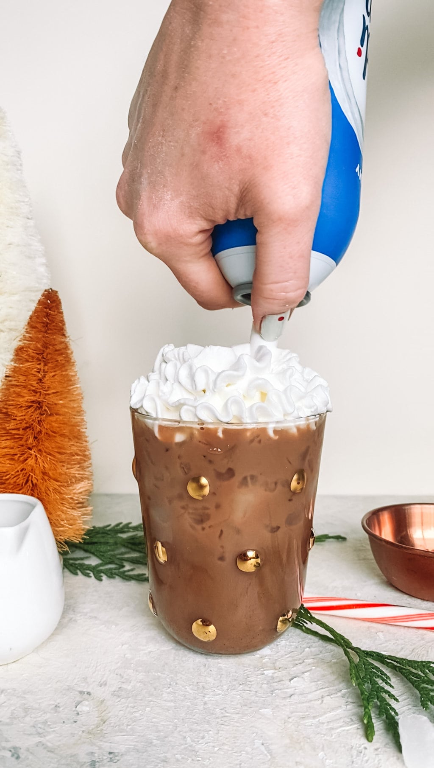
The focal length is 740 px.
Give your best guess for how wide the iced mocha drink at pixel (228, 514) is.
Answer: 70 millimetres
Counting whichever dimension is longest, which is bigger, the swirl of whipped cream or the iced mocha drink at pixel (228, 514)?
Answer: The iced mocha drink
Can you estimate how long the glass rim is?
Answer: 78 millimetres
Along the viewing direction, how far away is the iced mocha drink at pixel (228, 514)?
Answer: 300 millimetres
